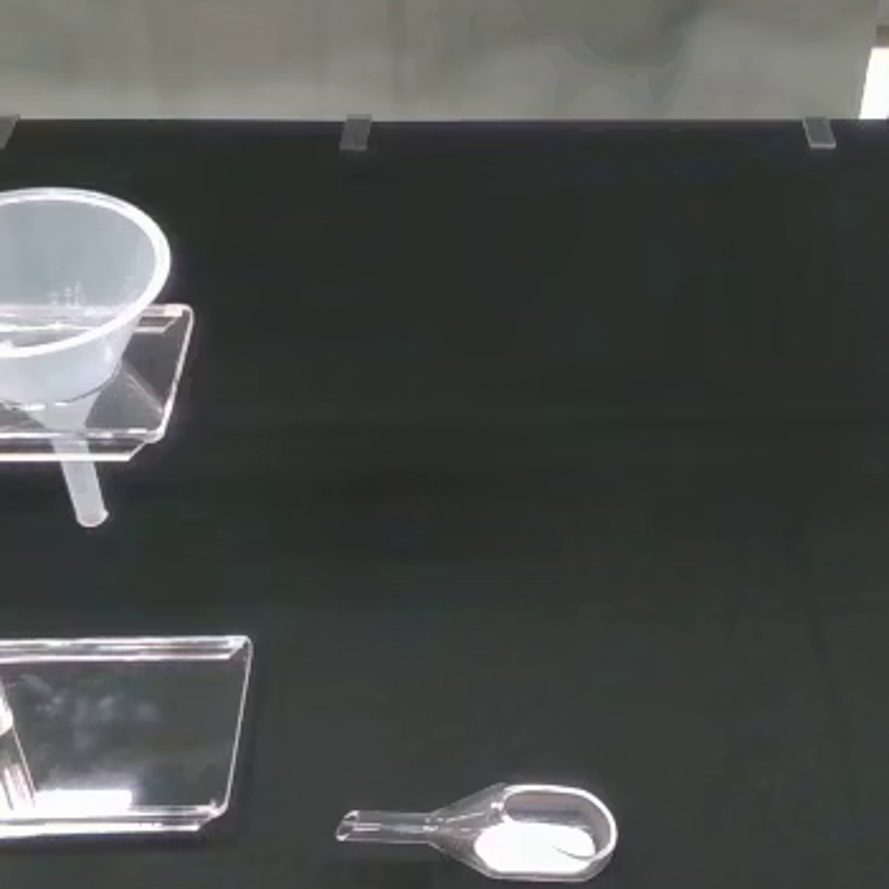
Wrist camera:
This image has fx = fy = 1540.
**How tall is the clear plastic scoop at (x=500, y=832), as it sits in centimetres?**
1.6cm

